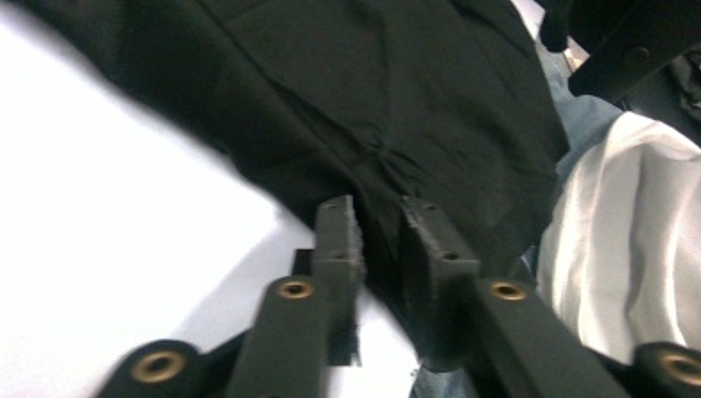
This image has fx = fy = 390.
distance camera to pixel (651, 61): 0.458 metres.
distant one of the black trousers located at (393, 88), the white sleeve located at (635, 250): The white sleeve.
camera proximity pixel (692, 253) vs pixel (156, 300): Pixel (156, 300).
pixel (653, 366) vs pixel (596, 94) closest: Pixel (653, 366).
